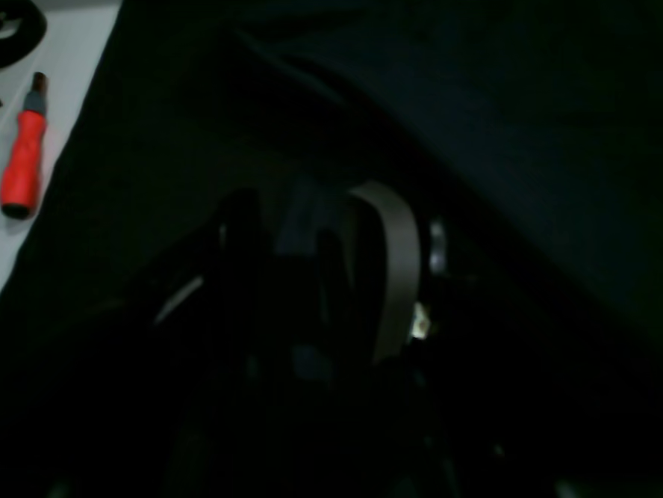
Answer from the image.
Give the depth of the red-handled screwdriver at column 23, row 158 relative to the camera. Roughly is fine.
Approx. 250 millimeters

Point column 455, row 165 is how far from the camera? Roughly is fine.
Approx. 205 millimeters

between point column 619, row 145 and point column 656, row 295 which is further from camera
Point column 619, row 145

I wonder if point column 276, row 10 is further away from the camera than point column 443, row 83.
Yes

